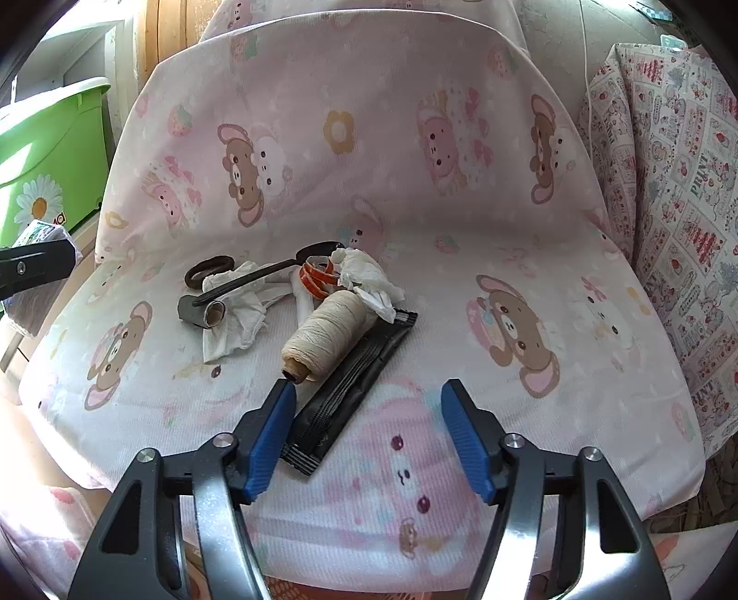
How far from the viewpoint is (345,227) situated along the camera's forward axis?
0.242m

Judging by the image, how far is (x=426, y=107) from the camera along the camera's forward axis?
0.576 feet

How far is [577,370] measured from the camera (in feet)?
0.429

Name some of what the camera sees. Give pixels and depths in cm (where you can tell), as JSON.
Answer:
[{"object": "thread spool", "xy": [322, 336]}, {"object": "black sachet", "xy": [355, 383], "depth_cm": 12.6}]

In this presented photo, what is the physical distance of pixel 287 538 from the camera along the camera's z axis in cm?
7.6

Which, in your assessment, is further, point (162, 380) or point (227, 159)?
point (227, 159)

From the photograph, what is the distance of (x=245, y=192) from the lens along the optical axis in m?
0.224

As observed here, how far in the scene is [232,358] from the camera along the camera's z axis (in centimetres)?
14.2

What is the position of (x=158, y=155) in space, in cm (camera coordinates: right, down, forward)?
(-19.3, -13.6, 18.2)

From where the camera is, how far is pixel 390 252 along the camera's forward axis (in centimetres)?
21.8

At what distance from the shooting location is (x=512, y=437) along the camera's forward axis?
0.072 m

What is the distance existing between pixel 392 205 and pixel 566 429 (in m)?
0.205

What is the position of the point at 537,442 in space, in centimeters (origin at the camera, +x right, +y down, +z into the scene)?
(7.9, 6.5, 10.3)

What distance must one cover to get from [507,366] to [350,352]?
0.275 feet

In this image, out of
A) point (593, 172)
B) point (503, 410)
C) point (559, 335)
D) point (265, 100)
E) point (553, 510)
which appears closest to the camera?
point (553, 510)

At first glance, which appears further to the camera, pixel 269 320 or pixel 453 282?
pixel 453 282

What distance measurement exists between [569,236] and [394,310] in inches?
8.64
